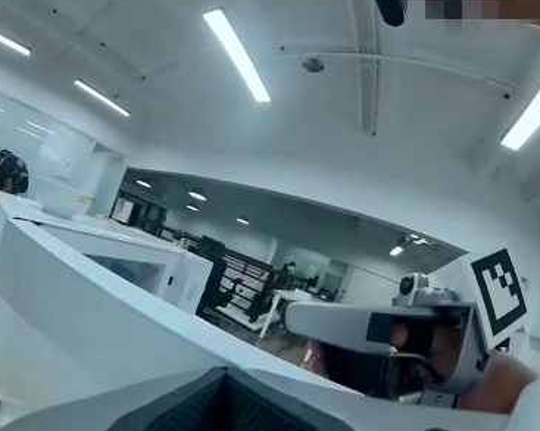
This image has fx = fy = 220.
[request] Report the depth value at the spot at pixel (192, 174). Measure in metres. Roughly is fine. Answer in JSON.
[reply] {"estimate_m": 4.2}
[request] the spot at pixel (139, 125) further from lens than the spot at pixel (414, 159)
Answer in JSON.
[reply] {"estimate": true}
[request] What's the camera's distance to the spot at pixel (96, 152)? Measure in metres. Roughly is fine. Answer in JSON.
[reply] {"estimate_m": 4.4}
[request] is the spot at pixel (293, 88) closer than 4.9 meters to the camera
Answer in JSON.
[reply] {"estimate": true}
[request] I want the one farther from the camera, the spot at pixel (62, 216) or the spot at pixel (308, 112). Answer in JSON.
[reply] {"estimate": "spot at pixel (308, 112)"}
[request] Find the distance between the spot at pixel (139, 125) and the spot at pixel (192, 174). Measure in metres. Roughly is fine. Answer in JSON.
[reply] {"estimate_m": 2.7}
[request] Can you estimate how far the spot at pixel (414, 159) is from the spot at pixel (308, 112)? Measure in metres. Roughly is fine. Answer in JSON.
[reply] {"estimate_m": 1.8}
[request] dist the spot at pixel (62, 216) to the spot at pixel (96, 152)? Measure in metres. Roughly is fine. Answer in JSON.
[reply] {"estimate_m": 5.8}
